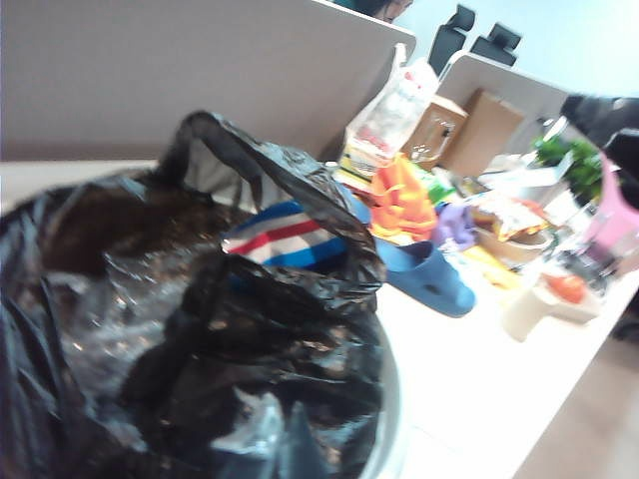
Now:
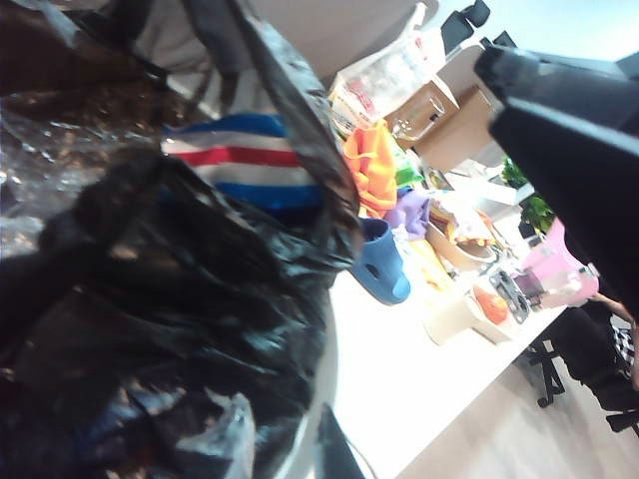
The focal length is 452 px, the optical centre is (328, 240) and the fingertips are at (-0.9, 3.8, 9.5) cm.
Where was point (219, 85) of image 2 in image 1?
[249, 188]
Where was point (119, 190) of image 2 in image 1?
[206, 284]
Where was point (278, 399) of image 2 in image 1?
[351, 401]
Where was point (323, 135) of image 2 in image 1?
[329, 201]
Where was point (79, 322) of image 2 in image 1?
[201, 378]
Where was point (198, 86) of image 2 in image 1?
[234, 194]
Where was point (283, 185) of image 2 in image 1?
[312, 245]
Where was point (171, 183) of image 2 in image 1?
[235, 270]
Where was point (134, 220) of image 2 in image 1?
[218, 301]
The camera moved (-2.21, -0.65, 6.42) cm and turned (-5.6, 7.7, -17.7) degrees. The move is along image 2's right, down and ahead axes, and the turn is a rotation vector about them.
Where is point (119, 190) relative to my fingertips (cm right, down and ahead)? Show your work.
Same point in image 1: (206, 284)
Lens distortion: small
With the camera's turn undone = (206, 284) rotated by (5.6, -7.7, 17.7) degrees = (138, 191)
Disparity in x = 138 - 119 = 19 px
Pixels from centre = 138 - 328 = -190 px
Depth = (focal length · move right - pixels from centre · move ahead) / disparity = (452 · (-2.21) - (-190) · 6.42) / 19 = (-998.92 - (-1219.8)) / 19 = 220.88 / 19 = 11.6 cm
Right of the camera = (x - centre x) · depth / focal length = (119 - 328) · 11.6 / 452 = -5.4 cm
Down from the camera = (y - centre y) · depth / focal length = (190 - 240) · 11.6 / 452 = -1.3 cm
Offset = (right, down, depth) - fingertips = (-5.4, -1.3, 11.6) - (-0.9, 3.8, 9.5) = (-4.5, -5.1, 2.1) cm
Between the fingers? no
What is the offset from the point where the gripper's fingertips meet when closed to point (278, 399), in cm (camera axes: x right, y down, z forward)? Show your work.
Same point in image 1: (351, 401)
Lens distortion: small
With the camera's turn undone = (351, 401) rotated by (5.6, -7.7, 17.7) degrees = (249, 345)
Disparity in y = 345 - 399 = -54 px
Pixels from centre = 345 - 240 = 105 px
Depth = (focal length · move down - pixels from centre · move ahead) / disparity = (452 · (-0.65) - 105 · 6.42) / (-54) = (-293.8 - 674.1) / (-54) = -967.9 / (-54) = 17.9 cm
Right of the camera = (x - centre x) · depth / focal length = (278 - 328) · 17.9 / 452 = -2.0 cm
Down from the camera = (y - centre y) · depth / focal length = (399 - 240) · 17.9 / 452 = 6.3 cm
Offset = (right, down, depth) - fingertips = (-2.0, 6.3, 17.9) - (-0.9, 3.8, 9.5) = (-1.1, 2.5, 8.4) cm
Between the fingers? no
